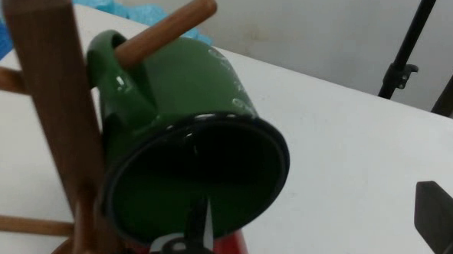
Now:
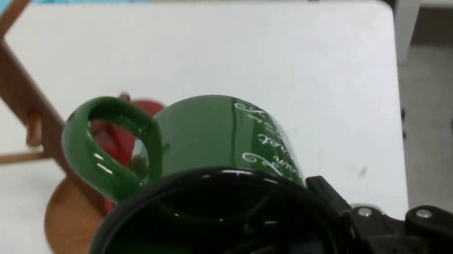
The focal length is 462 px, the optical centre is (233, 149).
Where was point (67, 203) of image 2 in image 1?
out of view
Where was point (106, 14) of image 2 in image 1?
hidden
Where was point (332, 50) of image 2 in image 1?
[418, 168]
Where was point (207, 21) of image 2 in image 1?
[280, 89]
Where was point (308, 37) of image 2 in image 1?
[392, 144]
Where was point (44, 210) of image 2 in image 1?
out of view
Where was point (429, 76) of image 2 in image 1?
out of view
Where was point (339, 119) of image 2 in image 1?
out of view
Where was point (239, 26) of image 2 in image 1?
[315, 106]
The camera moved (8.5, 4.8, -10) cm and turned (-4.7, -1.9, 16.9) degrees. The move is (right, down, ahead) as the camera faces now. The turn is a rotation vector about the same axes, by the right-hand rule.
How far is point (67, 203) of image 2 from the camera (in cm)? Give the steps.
In image 1: out of view, so can't triangulate
Depth ≈ 51.4 cm
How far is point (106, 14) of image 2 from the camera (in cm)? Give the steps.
In image 1: hidden, so can't triangulate
Depth ≈ 71.1 cm
